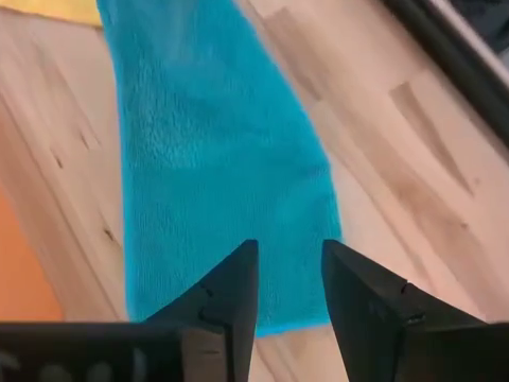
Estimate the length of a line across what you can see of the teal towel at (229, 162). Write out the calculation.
Real span: about 16.1 cm
Opposite edges: (122, 173), (323, 154)
Span in the image = sqrt((323 - 122)^2 + (173 - 154)^2) = 202 px
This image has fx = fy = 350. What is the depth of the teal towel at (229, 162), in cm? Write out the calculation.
Distance from the camera = focal length * real span / span in the image = 350 * 16.1 / 202 = 27.9 cm
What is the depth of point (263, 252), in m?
0.26
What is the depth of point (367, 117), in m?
0.28
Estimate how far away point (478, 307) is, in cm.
24.8
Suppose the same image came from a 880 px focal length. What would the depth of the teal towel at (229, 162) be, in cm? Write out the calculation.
Distance from the camera = focal length * real span / span in the image = 880 * 16.1 / 202 = 70.1 cm
